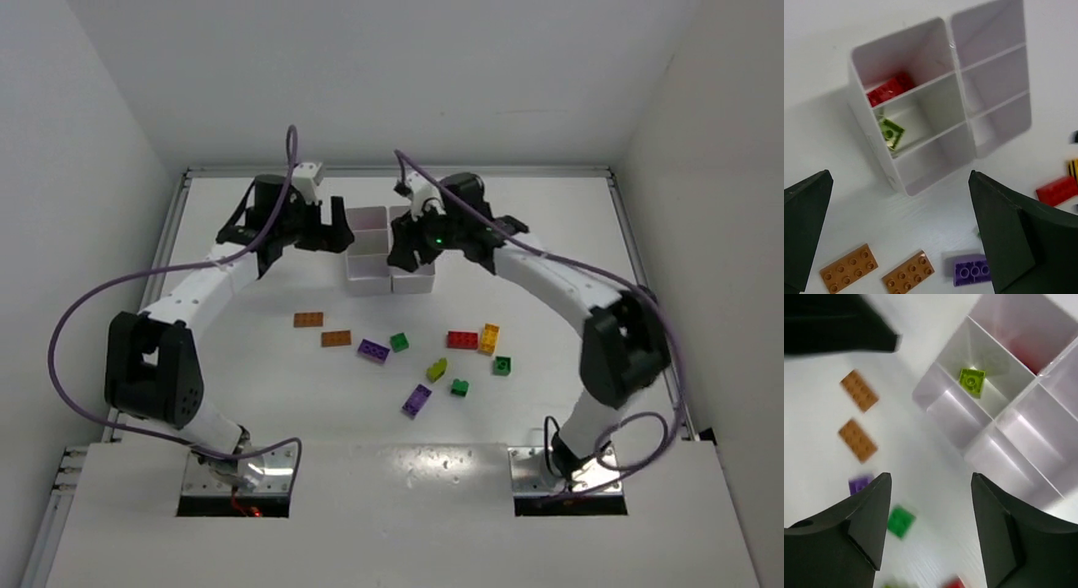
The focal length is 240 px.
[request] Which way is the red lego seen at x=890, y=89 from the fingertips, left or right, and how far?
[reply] left 18 millimeters
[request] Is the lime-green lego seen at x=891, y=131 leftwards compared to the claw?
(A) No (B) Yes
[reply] B
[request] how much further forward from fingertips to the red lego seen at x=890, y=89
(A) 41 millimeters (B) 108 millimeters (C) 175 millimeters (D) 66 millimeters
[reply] C
